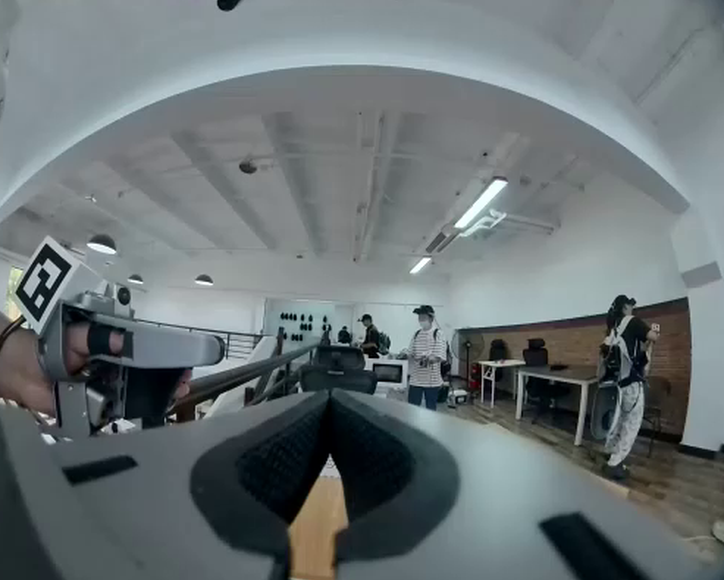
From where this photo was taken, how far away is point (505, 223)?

~307.4cm

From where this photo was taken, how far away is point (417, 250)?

~557.5cm

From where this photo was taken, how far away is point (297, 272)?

~578.7cm

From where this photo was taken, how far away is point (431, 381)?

~233.0cm

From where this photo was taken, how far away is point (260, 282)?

~555.6cm

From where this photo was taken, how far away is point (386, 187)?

~332.9cm

